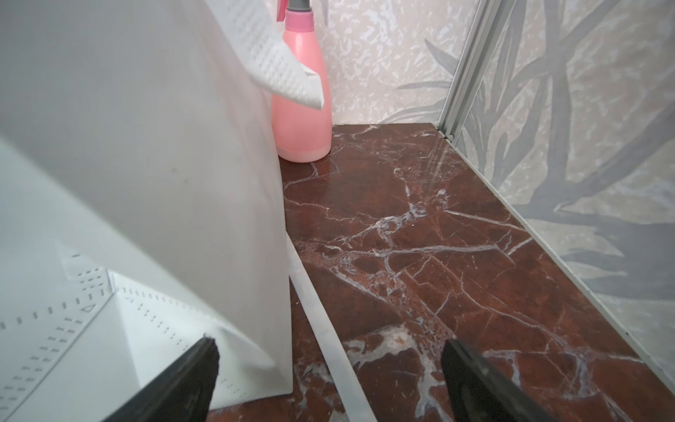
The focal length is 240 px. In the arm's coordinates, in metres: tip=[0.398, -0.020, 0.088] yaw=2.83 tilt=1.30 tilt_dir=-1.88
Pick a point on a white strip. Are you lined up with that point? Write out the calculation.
White strip: pixel (357, 408)
Where the gripper would land if it went straight down: (328, 401)
Offset right in the picture ≈ 0.018 m
Offset up in the picture ≈ -0.003 m
Picture right, in the arm's axes = (cos(yaw), sin(yaw)) = (cos(2.83), sin(2.83)) = (-0.952, 0.307)
Picture up, in the arm's axes = (-sin(yaw), cos(yaw)) = (-0.307, -0.952)
Move = offset right × picture right + offset up × picture up = 0.018 × (-0.952, 0.307) + (-0.003) × (-0.307, -0.952) = (-0.016, 0.008) m
Goal = tip + move = (0.398, -0.020) + (-0.016, 0.008) = (0.382, -0.012) m
Length of the move = √((-0.016)² + 0.008²) = 0.018 m
Lined up (within 0.02 m)? 0.018 < 0.02, so yes
